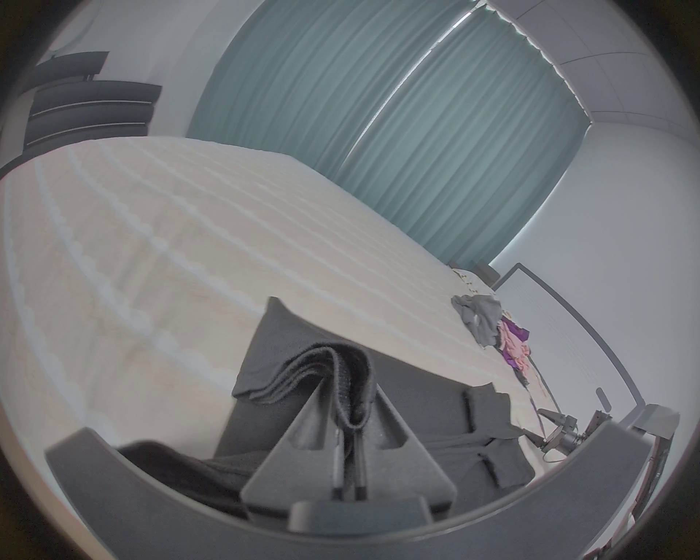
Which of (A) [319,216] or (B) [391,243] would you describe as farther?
(B) [391,243]

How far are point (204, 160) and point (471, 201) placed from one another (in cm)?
182.4

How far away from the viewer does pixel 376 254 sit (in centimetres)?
51.2

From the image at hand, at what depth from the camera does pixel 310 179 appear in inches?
32.41

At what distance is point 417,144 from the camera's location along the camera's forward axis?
124.0 centimetres

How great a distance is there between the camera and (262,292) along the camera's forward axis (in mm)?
194

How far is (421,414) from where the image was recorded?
0.171 meters

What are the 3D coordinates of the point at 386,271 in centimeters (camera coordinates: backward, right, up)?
(-46.4, 9.3, 2.2)

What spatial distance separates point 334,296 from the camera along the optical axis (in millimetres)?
266

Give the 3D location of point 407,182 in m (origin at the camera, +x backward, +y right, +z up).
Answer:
(-1.415, 0.476, 0.800)

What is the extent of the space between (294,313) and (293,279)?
5.6 cm

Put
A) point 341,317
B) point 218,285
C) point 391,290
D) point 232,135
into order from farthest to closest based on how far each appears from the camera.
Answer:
point 232,135
point 391,290
point 341,317
point 218,285

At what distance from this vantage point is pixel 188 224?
0.615 feet

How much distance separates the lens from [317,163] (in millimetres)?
1405

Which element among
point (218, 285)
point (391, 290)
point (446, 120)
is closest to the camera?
point (218, 285)

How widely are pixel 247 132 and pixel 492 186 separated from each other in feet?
7.242

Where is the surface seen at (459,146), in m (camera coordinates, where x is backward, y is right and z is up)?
(-1.187, 0.883, 1.078)

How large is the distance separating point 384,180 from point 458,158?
65.1 cm

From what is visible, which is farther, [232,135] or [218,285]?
[232,135]

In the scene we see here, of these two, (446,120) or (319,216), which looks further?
(446,120)

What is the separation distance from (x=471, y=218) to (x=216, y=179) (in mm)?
1847

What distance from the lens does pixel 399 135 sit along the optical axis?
48.26 inches
